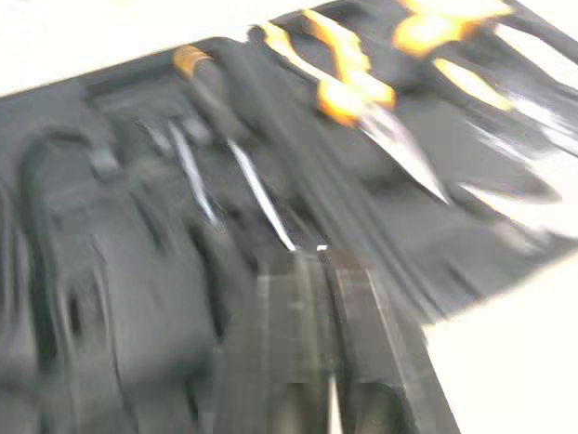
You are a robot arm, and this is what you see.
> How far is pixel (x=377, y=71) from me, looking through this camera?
about 8.8 in
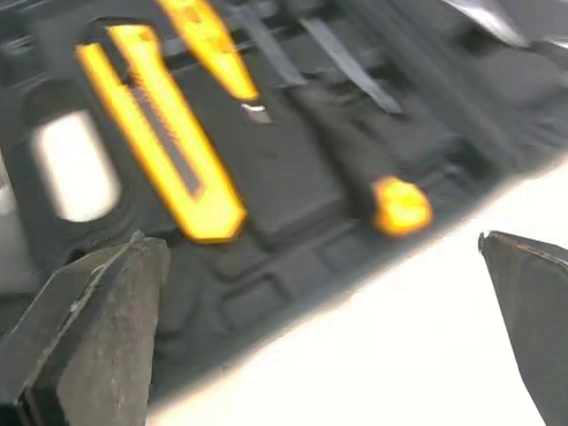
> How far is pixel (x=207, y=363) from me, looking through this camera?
about 6.2 in
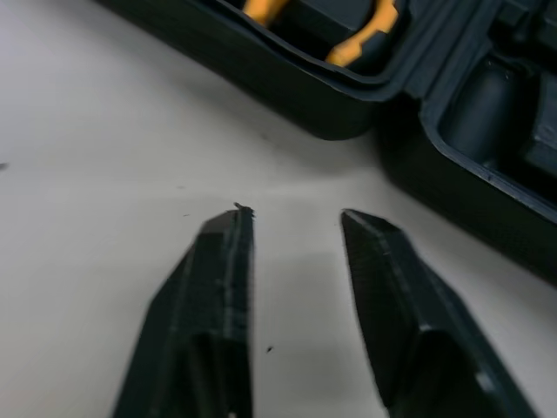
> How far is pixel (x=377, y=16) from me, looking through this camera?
about 4.7 in
